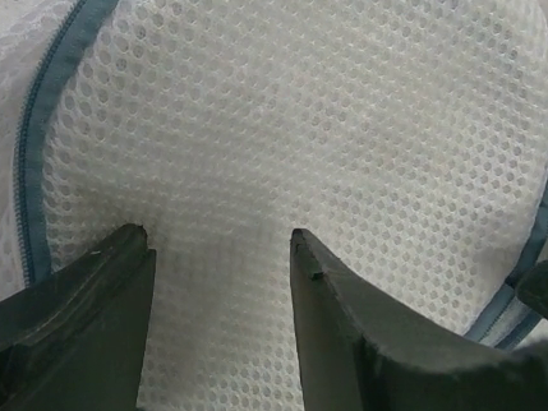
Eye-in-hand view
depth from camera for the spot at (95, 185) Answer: 12.7 cm.
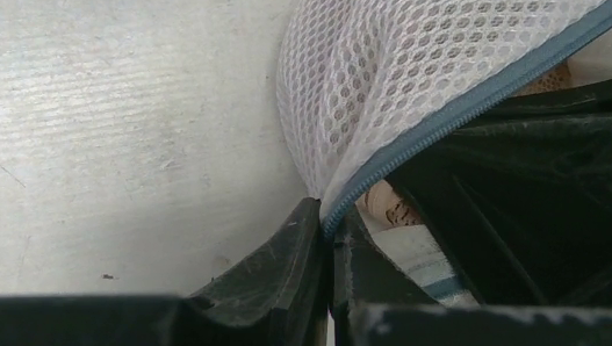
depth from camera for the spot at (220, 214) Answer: 19.8 cm.
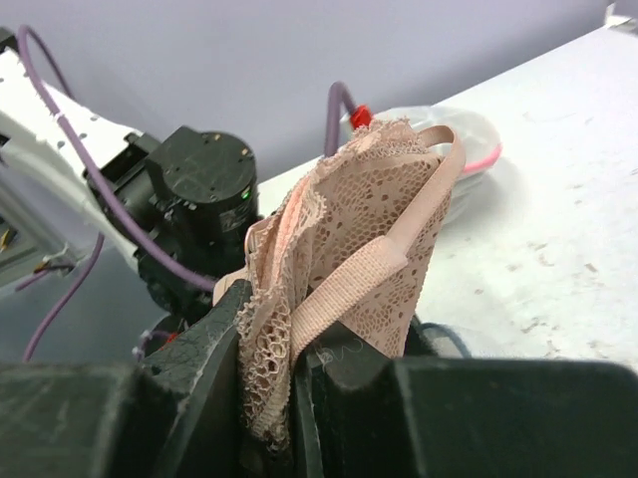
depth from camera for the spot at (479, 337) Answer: 43.9 cm.
